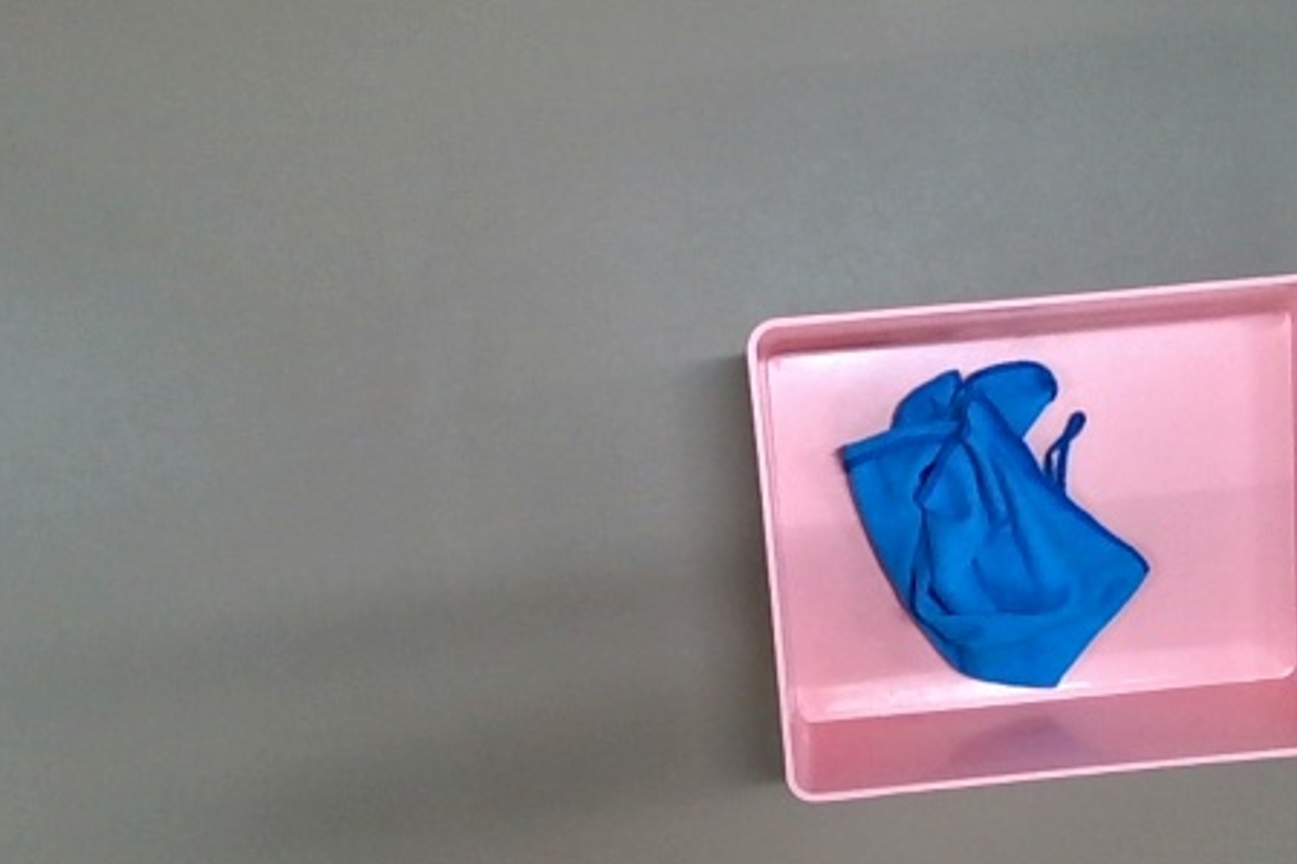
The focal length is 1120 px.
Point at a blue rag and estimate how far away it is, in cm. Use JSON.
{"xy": [1012, 579], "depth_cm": 62.4}
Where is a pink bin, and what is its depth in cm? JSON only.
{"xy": [1243, 449], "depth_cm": 64.4}
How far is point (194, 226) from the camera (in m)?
0.618
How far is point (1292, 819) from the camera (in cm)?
68.0
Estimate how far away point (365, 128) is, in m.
0.611
